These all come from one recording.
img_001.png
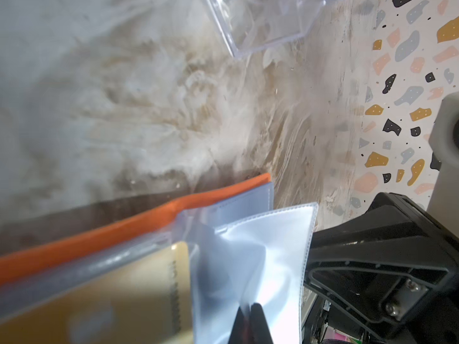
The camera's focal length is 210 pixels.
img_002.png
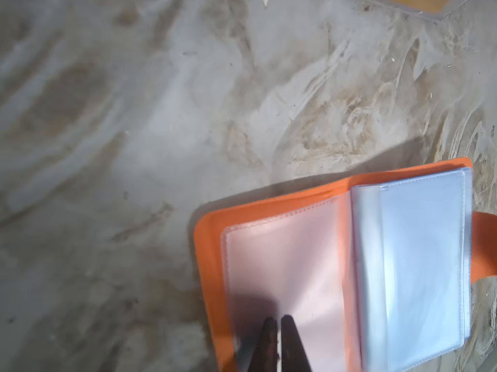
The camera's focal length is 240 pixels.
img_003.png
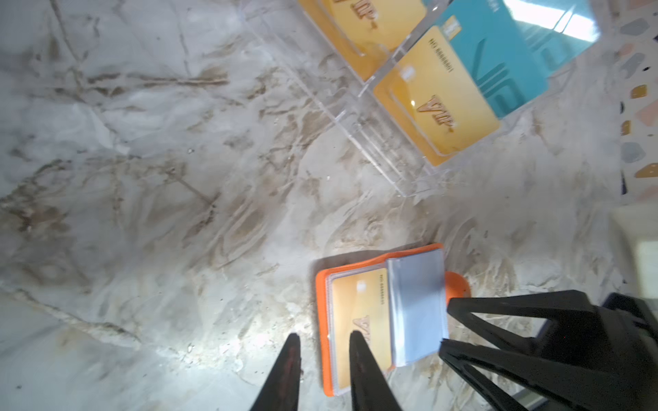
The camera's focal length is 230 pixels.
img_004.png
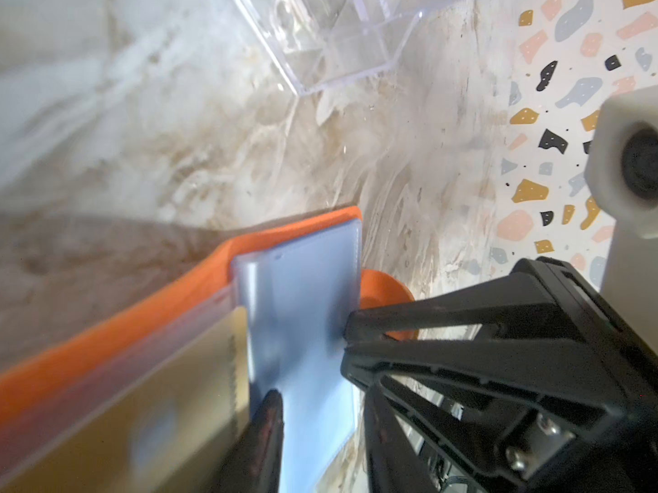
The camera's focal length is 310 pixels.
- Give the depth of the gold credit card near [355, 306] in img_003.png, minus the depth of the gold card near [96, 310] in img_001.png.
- 14.3cm.
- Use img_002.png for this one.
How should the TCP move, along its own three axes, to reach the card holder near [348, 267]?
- Right: 3.5cm; up: 0.8cm; forward: 2.6cm.
